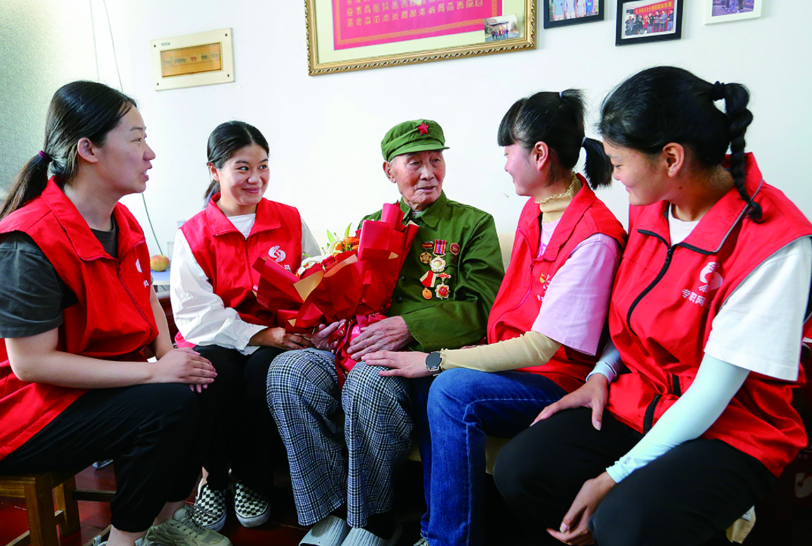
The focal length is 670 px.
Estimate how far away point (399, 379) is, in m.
1.747
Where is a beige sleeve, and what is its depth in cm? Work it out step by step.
Position in the image: (504, 354)
Edge pixels: (442, 362), (560, 345)
Size in pixels = √((560 − 442)² + (362 − 345)²) = 119 px
Real size ≈ 28.0 cm
Depth = focal length × real size / size in pixels = 670 × 28.0 / 119 = 157.6 cm
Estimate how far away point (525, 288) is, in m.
1.710
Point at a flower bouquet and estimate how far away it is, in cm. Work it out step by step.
Position in the image: (339, 282)
Edge pixels: (276, 322), (416, 235)
Size in pixels = √((416 − 276)² + (322 − 235)²) = 165 px
Real size ≈ 44.6 cm
Depth = focal length × real size / size in pixels = 670 × 44.6 / 165 = 181.1 cm
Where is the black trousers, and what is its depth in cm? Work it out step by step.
Position in the image: (642, 496)
Edge pixels: (496, 466), (759, 498)
Size in pixels = √((759 − 496)² + (498 − 466)²) = 265 px
Real size ≈ 51.3 cm
Depth = focal length × real size / size in pixels = 670 × 51.3 / 265 = 129.7 cm
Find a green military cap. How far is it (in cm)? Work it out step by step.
Position in the image: (413, 138)
Edge pixels: (381, 145), (441, 132)
Size in pixels = √((441 − 381)² + (145 − 132)²) = 61 px
Real size ≈ 18.3 cm
Depth = focal length × real size / size in pixels = 670 × 18.3 / 61 = 201.0 cm
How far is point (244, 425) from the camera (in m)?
1.906
